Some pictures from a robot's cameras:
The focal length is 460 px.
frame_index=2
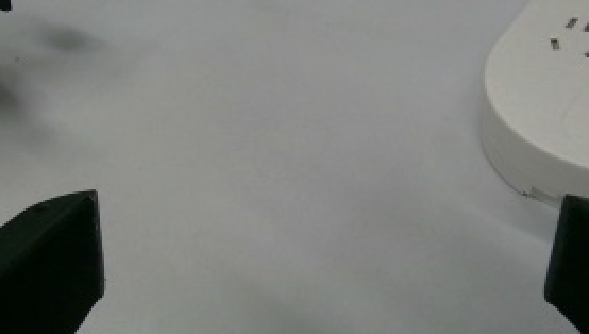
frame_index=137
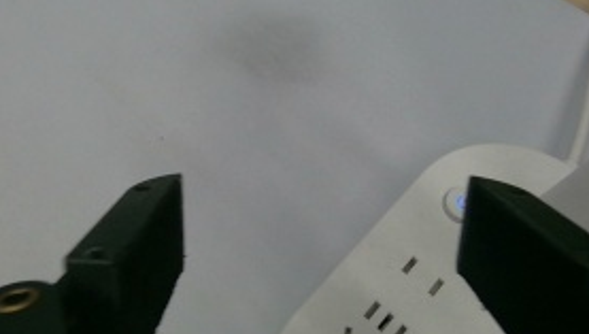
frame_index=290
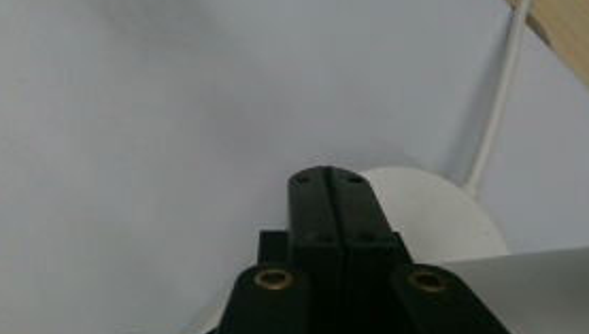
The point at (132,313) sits 16.6 centimetres from the camera.
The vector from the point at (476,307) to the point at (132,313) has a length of 13.6 centimetres.
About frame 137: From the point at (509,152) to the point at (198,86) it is 16.2 centimetres.
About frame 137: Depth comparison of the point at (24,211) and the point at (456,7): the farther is the point at (456,7).
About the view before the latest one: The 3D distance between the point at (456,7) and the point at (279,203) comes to 17.1 centimetres.
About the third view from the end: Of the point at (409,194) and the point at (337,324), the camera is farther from the point at (409,194).
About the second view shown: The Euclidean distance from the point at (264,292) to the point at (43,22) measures 21.2 centimetres.
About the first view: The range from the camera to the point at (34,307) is 6.7 centimetres.
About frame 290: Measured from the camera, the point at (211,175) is 18.8 centimetres away.
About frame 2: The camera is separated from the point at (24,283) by 6.5 centimetres.
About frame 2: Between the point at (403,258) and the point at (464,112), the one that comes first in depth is the point at (403,258).
